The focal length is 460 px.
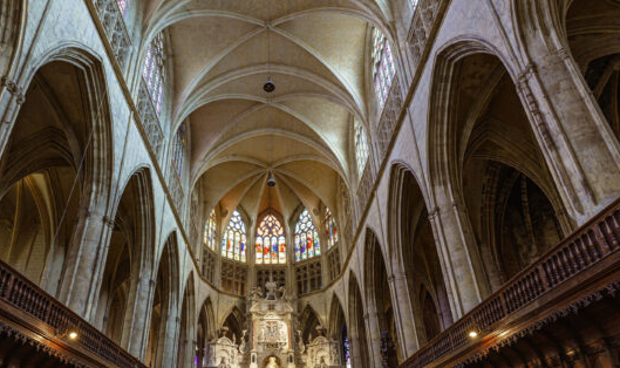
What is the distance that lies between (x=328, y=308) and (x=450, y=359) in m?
16.8

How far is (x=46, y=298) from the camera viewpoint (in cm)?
798

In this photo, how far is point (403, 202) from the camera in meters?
17.0

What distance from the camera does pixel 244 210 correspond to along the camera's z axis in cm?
3124

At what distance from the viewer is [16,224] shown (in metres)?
17.9

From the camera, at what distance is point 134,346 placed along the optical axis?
14.4 metres

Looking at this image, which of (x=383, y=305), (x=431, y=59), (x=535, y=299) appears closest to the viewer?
(x=535, y=299)

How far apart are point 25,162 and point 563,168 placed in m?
15.0

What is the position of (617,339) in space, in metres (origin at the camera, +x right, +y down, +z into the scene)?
(4.10, 2.11, 6.46)

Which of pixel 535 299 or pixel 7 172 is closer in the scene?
pixel 535 299

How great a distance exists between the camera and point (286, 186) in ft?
103

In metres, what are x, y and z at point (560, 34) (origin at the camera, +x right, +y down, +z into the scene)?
(4.45, -2.65, 8.84)

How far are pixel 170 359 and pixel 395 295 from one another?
10.2 metres

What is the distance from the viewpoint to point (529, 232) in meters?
18.3

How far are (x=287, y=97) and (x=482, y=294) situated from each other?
15.5 m

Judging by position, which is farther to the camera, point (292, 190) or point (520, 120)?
point (292, 190)

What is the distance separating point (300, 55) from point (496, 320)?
16.2 meters

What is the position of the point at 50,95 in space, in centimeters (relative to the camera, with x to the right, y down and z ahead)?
(-760, -260, 1288)

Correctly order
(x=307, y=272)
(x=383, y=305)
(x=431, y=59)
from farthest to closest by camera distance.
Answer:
(x=307, y=272), (x=383, y=305), (x=431, y=59)

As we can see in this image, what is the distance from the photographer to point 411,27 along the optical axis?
15.1m

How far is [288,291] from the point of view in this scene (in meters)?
28.7

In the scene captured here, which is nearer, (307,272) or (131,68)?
(131,68)

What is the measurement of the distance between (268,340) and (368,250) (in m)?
8.63
